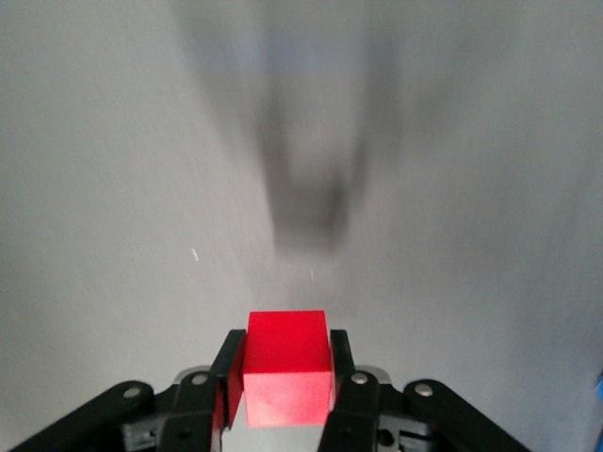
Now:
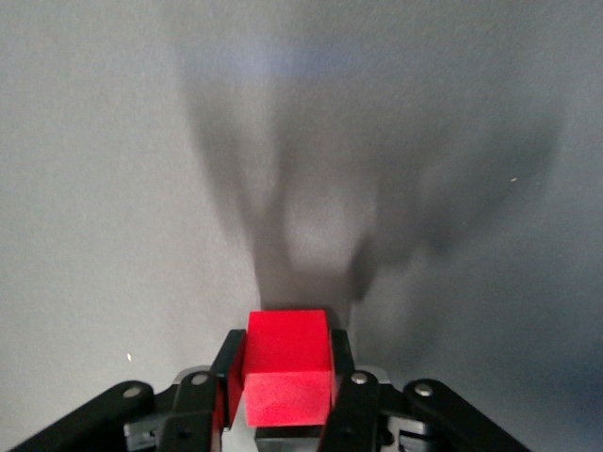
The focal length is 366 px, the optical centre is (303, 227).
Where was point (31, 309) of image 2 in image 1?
out of view
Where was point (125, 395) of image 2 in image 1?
on the gripper
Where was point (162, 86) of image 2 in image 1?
hidden
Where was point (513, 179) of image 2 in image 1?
hidden
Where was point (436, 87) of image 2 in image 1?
hidden
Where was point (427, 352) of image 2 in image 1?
out of view
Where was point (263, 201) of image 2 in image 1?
hidden
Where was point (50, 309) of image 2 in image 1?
out of view
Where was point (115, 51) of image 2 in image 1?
hidden
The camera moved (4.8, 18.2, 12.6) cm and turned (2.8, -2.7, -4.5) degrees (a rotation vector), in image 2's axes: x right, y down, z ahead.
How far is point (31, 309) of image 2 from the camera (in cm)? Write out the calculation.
In image 1: out of view, so can't triangulate
Depth: about 18.7 cm
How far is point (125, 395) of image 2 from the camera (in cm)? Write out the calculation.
In image 1: it moves with the camera, so can't triangulate
Depth: about 10.7 cm
